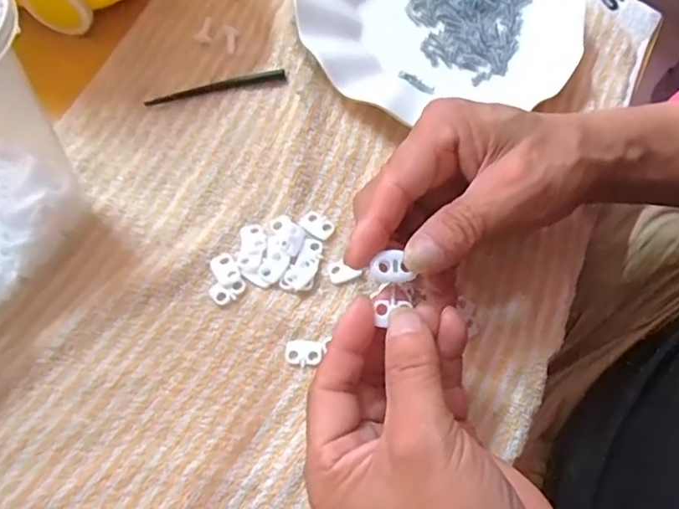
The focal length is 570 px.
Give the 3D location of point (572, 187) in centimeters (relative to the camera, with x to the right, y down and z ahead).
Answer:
(10.5, -3.0, 24.8)

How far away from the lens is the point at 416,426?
205 mm

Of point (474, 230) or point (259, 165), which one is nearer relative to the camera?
point (474, 230)

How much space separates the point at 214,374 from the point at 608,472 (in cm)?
21.3

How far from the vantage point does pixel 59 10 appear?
358mm

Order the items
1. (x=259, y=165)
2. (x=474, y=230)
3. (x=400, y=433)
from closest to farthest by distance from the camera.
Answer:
(x=400, y=433)
(x=474, y=230)
(x=259, y=165)

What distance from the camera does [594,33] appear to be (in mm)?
384

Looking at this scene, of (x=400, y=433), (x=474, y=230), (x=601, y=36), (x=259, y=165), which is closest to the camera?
(x=400, y=433)

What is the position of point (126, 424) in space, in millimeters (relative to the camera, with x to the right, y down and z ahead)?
(-105, 84, 288)

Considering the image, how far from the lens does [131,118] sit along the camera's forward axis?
351 mm

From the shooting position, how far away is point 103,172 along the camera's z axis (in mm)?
339

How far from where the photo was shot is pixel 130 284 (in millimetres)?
311

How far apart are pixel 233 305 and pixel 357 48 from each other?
18.2 cm

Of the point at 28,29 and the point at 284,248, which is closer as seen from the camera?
the point at 284,248

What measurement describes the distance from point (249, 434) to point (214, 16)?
10.54 inches

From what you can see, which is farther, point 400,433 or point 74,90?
point 74,90

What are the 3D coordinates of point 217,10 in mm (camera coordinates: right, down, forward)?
(-81, -163, 385)

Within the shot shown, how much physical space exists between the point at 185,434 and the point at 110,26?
28.0 cm

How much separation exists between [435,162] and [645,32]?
0.809 feet

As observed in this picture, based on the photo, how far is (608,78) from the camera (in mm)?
366

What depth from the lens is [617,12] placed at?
1.287 ft

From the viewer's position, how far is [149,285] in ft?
1.015
